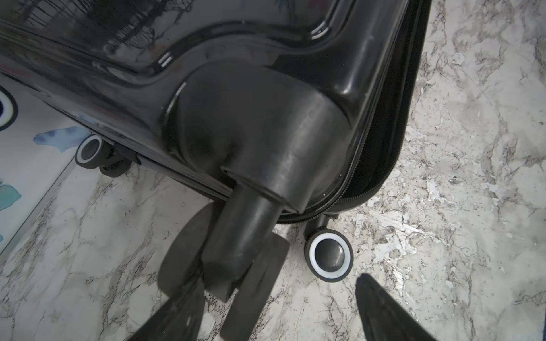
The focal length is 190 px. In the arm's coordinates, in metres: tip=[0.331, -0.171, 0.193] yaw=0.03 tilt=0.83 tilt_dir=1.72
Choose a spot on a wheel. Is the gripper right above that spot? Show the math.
Wheel: pixel (328, 250)
Spot straight below the gripper: (275, 281)
Offset right in the image ≈ 0.047 m
Offset up in the image ≈ 0.012 m
Image right, in the arm's axes = (cos(yaw), sin(yaw)) = (cos(0.03), sin(0.03)) = (1.000, 0.030)
Image up, in the arm's axes = (-sin(yaw), cos(yaw)) = (-0.030, 1.000)
Move = offset right × image right + offset up × image up = 0.047 × (1.000, 0.030) + 0.012 × (-0.030, 1.000) = (0.047, 0.013) m
New position = tip + move = (0.331, -0.171) + (0.047, 0.013) = (0.378, -0.158) m
Length of the move = √(0.047² + 0.013²) = 0.049 m
Lined up (within 0.02 m)? 0.049 ≥ 0.02, so no
